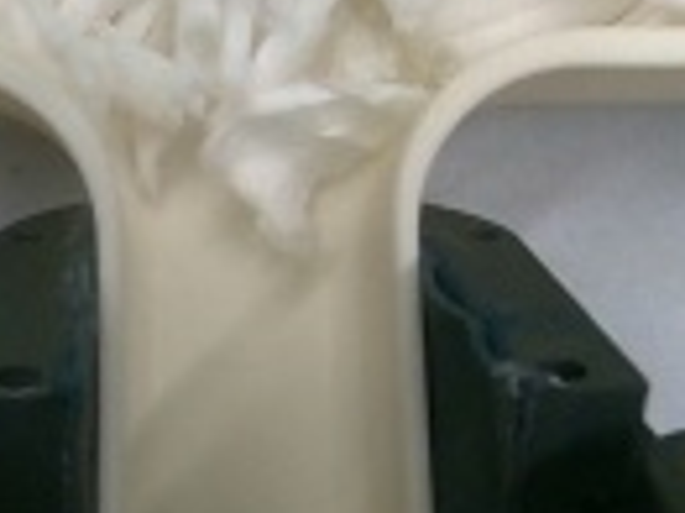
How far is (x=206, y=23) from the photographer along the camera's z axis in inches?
3.85

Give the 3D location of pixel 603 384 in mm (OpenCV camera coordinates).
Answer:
(15, 8, 71)

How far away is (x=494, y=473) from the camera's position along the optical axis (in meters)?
0.073

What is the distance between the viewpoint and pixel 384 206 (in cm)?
9.3

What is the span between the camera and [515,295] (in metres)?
0.081

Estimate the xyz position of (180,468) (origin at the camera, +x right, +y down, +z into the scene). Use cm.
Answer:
(-1.3, 1.7, 8.9)

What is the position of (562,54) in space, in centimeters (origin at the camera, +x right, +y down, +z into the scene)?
(1.7, -1.6, 9.5)

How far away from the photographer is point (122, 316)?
8.5 cm

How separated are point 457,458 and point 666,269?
0.152 feet

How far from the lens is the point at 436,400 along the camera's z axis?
83 millimetres

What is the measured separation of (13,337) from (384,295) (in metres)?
0.031

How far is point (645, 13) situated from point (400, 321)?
38 millimetres

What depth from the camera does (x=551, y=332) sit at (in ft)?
0.251

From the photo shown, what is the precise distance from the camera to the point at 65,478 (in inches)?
2.61

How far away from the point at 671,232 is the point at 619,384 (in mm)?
50

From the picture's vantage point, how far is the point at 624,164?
0.388 ft
